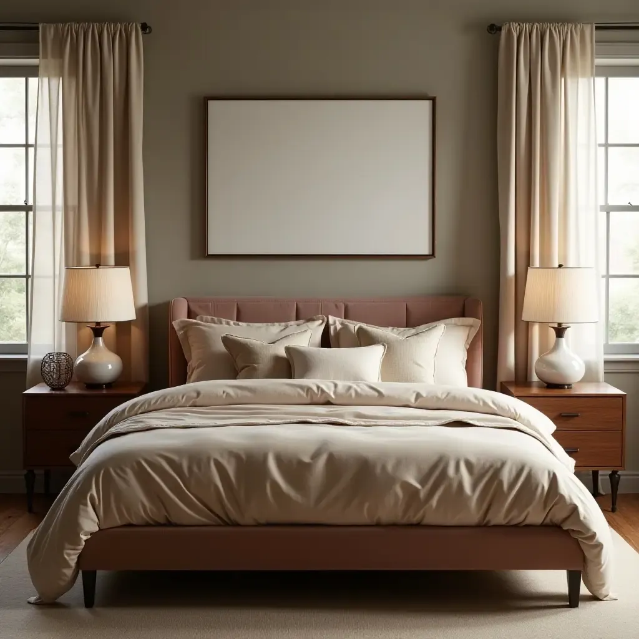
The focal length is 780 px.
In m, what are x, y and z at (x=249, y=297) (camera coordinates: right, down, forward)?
(-0.43, -0.14, 4.79)

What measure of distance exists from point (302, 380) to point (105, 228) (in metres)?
1.77

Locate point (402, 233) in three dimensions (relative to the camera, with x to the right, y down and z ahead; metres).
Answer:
(0.51, -0.53, 4.77)

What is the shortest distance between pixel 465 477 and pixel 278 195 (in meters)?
2.44

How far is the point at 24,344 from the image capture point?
4898mm

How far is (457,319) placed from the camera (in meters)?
4.57

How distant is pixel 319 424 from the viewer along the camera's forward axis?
127 inches

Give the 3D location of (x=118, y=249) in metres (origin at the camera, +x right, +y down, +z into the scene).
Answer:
(-1.22, -0.42, 4.72)

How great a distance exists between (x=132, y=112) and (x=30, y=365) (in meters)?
1.61

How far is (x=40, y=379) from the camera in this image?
467 cm

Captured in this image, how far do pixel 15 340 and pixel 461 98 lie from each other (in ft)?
10.3

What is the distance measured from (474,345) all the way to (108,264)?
2225mm

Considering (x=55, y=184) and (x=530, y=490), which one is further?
(x=55, y=184)

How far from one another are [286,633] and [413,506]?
644mm

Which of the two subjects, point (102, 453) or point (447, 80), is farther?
point (447, 80)

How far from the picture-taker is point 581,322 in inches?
167

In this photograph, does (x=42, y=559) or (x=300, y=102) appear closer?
(x=42, y=559)

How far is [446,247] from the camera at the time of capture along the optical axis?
4797 mm

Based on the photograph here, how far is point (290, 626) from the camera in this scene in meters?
2.85

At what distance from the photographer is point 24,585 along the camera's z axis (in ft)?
10.6

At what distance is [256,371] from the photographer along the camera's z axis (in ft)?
13.5
